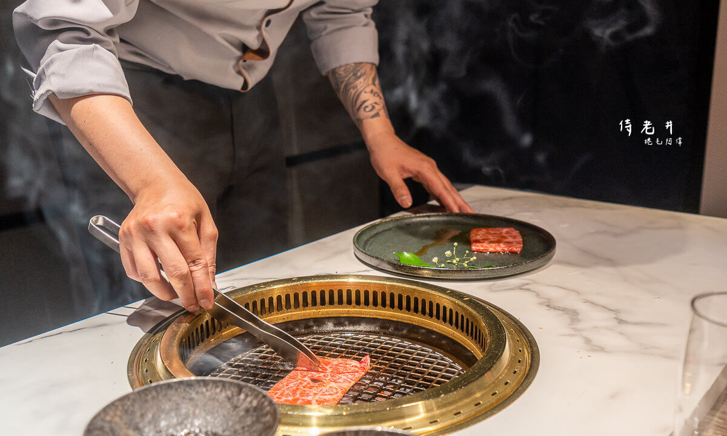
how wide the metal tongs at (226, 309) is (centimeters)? About 2.1 centimeters.
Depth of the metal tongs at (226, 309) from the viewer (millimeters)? I'd say 763 millimeters.
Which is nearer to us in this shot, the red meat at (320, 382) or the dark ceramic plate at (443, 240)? The red meat is closer to the camera.
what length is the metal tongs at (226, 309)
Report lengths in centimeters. Probably 23.3 centimeters.
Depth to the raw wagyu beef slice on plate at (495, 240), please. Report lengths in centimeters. It's about 98.6 centimeters away.
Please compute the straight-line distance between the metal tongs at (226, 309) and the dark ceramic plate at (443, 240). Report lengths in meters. They're about 0.343 meters apart.
